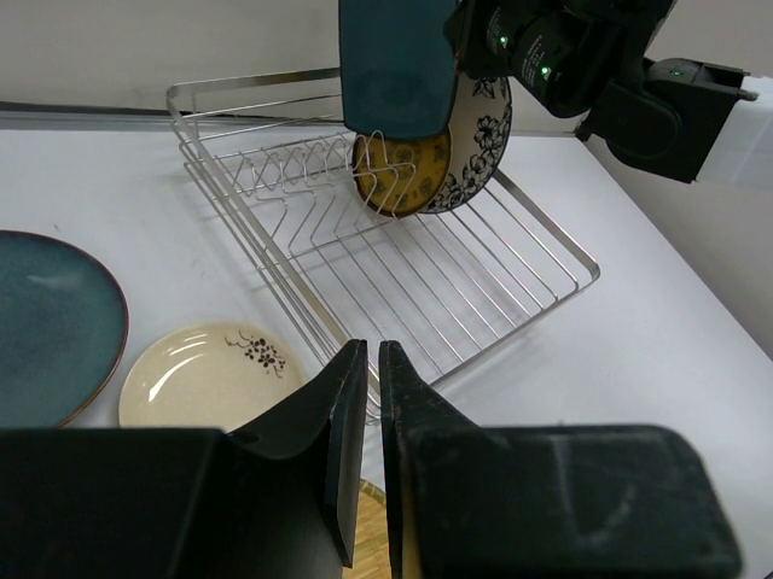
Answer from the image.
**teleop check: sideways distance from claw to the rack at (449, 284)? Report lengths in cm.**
7.9 cm right

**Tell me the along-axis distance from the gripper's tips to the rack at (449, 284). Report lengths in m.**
0.294 m

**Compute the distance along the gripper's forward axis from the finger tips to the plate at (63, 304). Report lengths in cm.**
16.8 cm

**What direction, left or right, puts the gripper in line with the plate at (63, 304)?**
Left

